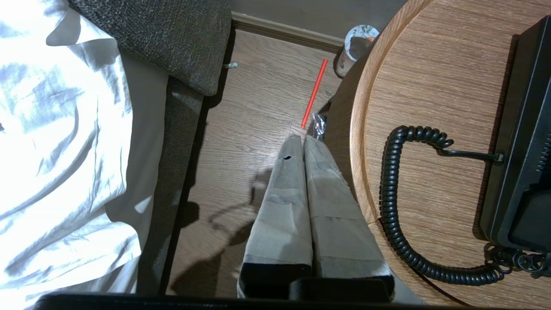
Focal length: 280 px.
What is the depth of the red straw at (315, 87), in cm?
91.6
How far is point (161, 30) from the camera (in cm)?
39.2
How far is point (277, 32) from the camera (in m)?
0.86
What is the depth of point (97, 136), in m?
0.33
